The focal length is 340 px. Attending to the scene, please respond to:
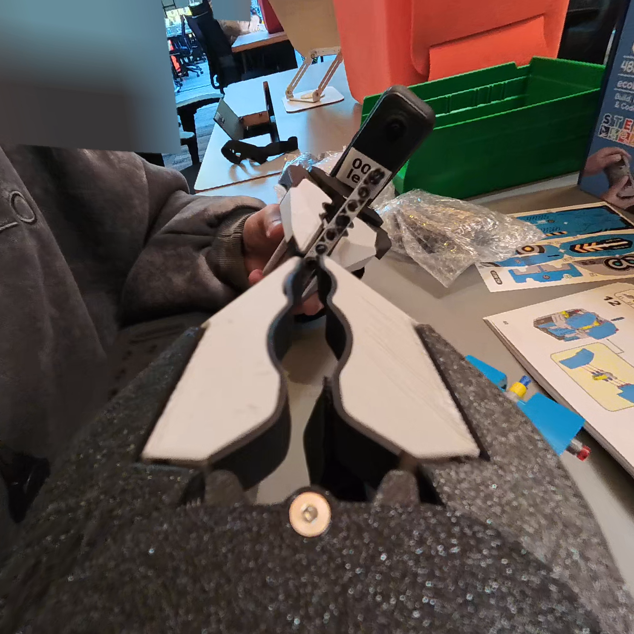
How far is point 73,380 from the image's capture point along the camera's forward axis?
0.869 feet

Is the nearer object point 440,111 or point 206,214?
point 206,214

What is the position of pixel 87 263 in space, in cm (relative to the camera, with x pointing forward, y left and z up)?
(31.7, 21.5, 5.2)

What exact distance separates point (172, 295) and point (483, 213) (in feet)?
1.046

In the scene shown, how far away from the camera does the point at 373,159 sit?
0.267m

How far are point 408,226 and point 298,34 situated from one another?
38.42 inches

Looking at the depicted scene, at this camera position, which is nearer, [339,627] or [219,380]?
[339,627]

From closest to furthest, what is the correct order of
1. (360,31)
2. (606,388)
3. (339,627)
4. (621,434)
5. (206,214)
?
1. (339,627)
2. (621,434)
3. (606,388)
4. (206,214)
5. (360,31)

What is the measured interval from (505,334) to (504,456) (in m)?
0.246

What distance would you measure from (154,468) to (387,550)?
0.042 meters

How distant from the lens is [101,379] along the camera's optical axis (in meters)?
0.296

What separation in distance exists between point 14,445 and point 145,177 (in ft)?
0.875

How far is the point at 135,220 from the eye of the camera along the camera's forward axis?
33.8 centimetres

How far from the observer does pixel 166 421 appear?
7.1 cm

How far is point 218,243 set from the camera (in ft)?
1.071

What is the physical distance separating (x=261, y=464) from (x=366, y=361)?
0.033 metres

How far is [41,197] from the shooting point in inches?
10.83

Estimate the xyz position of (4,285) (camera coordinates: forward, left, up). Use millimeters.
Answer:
(213, 196, 21)

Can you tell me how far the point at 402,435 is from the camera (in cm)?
6.9

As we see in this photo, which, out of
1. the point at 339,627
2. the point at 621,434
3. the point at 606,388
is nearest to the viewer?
the point at 339,627

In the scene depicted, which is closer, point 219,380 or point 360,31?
point 219,380

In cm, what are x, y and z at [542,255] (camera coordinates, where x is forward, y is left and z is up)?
(34.3, -22.7, 6.4)

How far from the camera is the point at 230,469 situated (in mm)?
67
